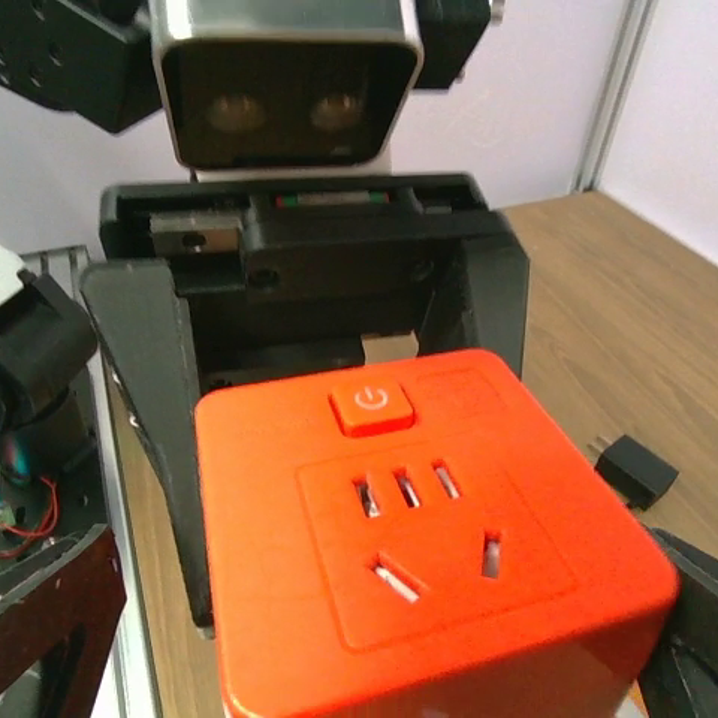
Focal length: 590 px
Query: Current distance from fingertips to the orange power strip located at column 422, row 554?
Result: 0.9 in from the fingertips.
